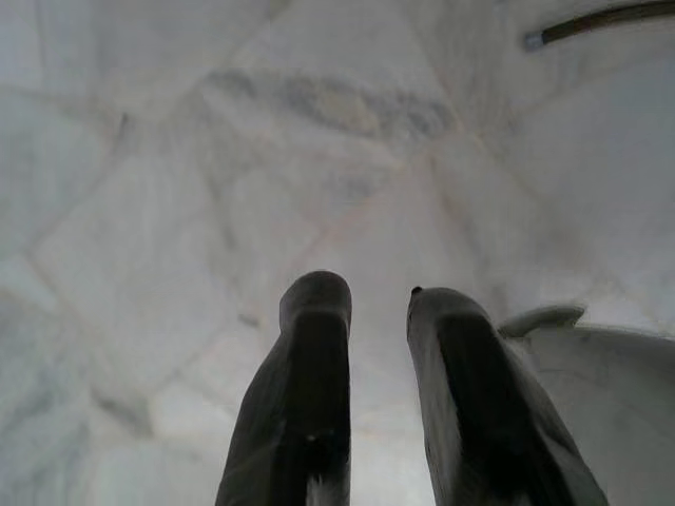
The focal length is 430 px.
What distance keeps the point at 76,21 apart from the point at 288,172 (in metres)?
0.551

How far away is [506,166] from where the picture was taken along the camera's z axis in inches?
25.00

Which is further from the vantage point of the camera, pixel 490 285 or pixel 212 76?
pixel 212 76

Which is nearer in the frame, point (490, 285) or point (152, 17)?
point (490, 285)

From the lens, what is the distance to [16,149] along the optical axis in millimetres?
804

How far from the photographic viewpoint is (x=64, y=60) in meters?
0.808

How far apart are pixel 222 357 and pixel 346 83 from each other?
468 mm

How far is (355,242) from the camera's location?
648mm

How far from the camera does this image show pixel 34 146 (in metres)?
0.797

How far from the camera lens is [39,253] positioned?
745 millimetres

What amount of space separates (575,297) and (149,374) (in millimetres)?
651

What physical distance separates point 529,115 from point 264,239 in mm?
443

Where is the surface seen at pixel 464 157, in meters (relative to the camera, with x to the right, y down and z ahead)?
(0.184, -0.140, 0.642)

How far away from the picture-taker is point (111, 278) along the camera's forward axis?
2.284 feet

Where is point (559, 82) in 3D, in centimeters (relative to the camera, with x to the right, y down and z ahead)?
(32.7, -25.3, 64.0)

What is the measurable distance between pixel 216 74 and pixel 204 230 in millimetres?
265

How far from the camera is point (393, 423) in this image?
618mm

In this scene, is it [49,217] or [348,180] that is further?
[49,217]

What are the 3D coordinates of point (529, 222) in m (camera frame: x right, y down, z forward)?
(0.276, -0.041, 0.625)

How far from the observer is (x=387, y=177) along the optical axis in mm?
650

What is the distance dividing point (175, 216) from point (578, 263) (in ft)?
2.019
